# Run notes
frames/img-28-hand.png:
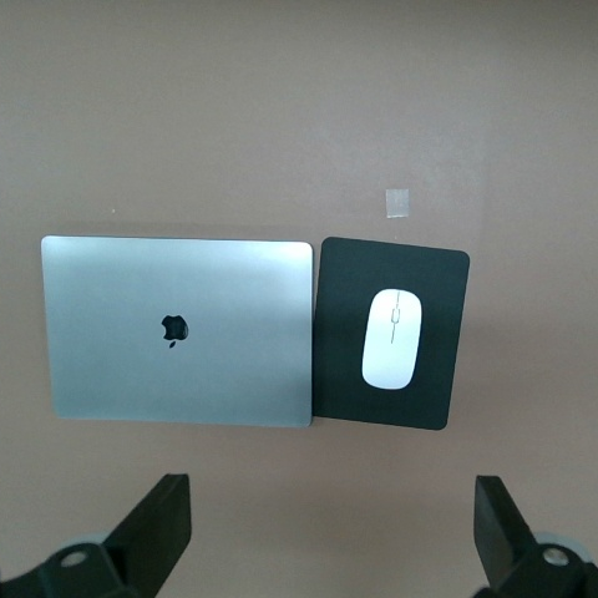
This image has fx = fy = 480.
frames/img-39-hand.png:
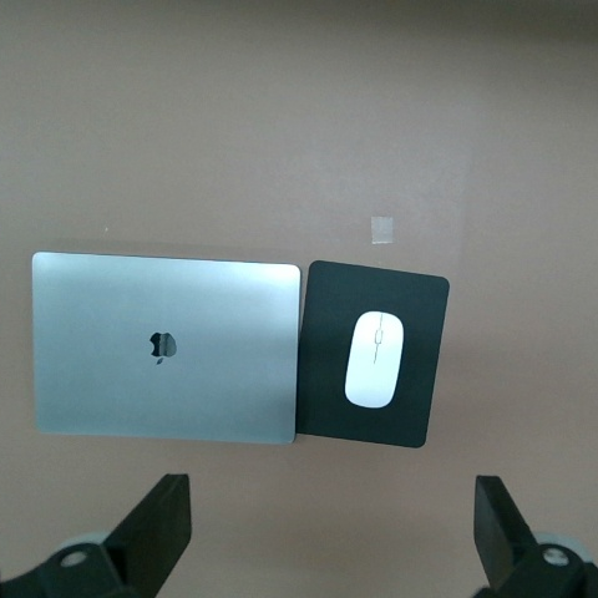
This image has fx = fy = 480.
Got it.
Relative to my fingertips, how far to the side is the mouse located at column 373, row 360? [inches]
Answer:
0.8in to the right
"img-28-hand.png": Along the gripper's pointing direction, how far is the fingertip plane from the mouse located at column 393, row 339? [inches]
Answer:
about 14.9in
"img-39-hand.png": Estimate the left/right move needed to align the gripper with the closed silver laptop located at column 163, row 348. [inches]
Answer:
8.7in to the left
